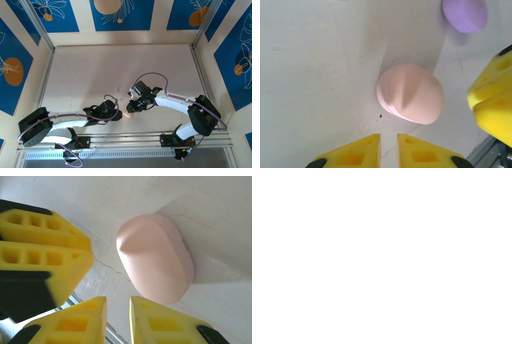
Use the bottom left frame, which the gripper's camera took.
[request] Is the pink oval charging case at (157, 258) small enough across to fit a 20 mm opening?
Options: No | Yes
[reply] No
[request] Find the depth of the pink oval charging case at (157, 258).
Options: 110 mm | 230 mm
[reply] 110 mm
